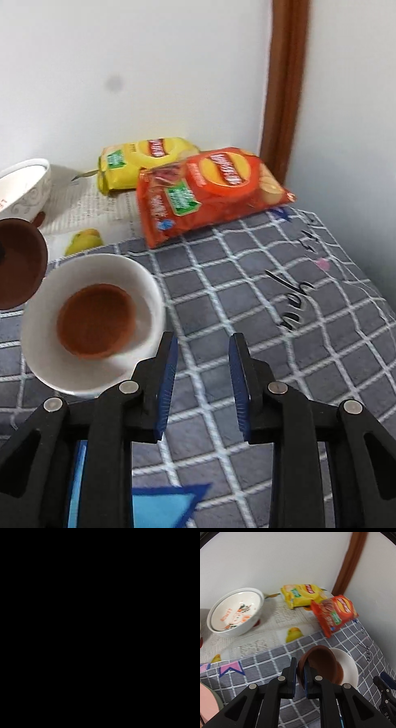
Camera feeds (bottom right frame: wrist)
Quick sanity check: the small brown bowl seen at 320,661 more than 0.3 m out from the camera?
No.
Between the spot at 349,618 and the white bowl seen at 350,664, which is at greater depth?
The spot at 349,618.
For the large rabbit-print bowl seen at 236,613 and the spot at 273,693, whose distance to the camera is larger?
The large rabbit-print bowl seen at 236,613.
